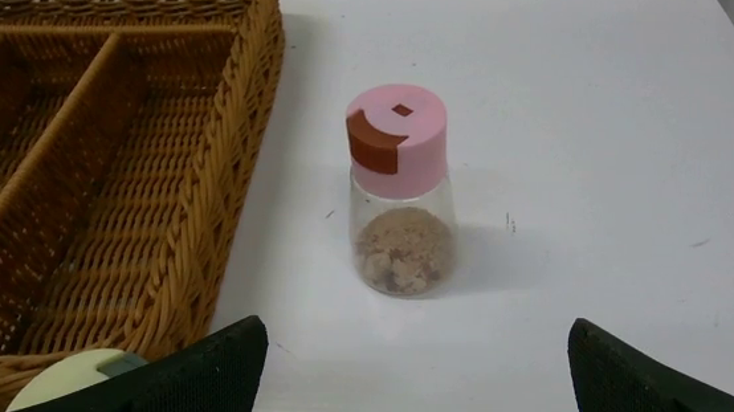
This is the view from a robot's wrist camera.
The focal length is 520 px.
fingertip plane to the tray at pixel column 157, row 160 - 8.0 in
the tray at pixel column 157, row 160 side relative to gripper (left/right) - left
